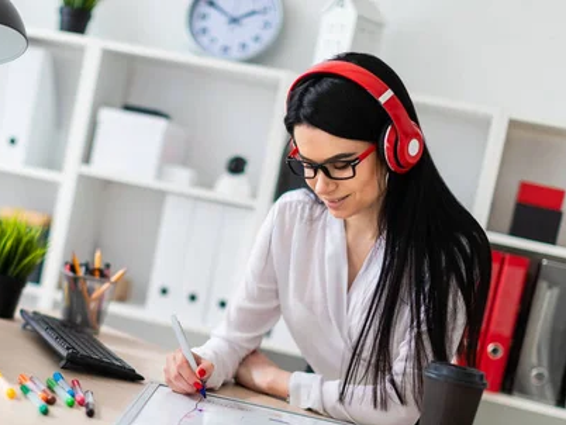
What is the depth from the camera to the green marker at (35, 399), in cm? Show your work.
Edges: (20, 384), (48, 414)
Real size parallel to the image plane ≈ 5.4 cm
Apparent size = √((48 - 20)² + (414 - 384)²) = 41 px
Focal length ≈ 860 px
Distance from the camera = focal length · real size / apparent size = 860 · 5.4 / 41 = 113.3 cm
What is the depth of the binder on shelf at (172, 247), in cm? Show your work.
Edges: (188, 197), (167, 315)
Real size parallel to the image plane ≈ 33.8 cm
Apparent size = √((188 - 167)² + (315 - 197)²) = 120 px
Distance from the camera = focal length · real size / apparent size = 860 · 33.8 / 120 = 242.2 cm
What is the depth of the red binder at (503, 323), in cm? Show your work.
Edges: (518, 255), (487, 390)
Real size parallel to the image plane ≈ 35.3 cm
Apparent size = √((518 - 487)² + (390 - 255)²) = 139 px
Distance from the camera = focal length · real size / apparent size = 860 · 35.3 / 139 = 218.4 cm
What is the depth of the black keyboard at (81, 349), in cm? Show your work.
Edges: (19, 311), (143, 380)
Real size parallel to the image plane ≈ 24.0 cm
Apparent size = √((143 - 19)² + (380 - 311)²) = 142 px
Distance from the camera = focal length · real size / apparent size = 860 · 24.0 / 142 = 145.4 cm
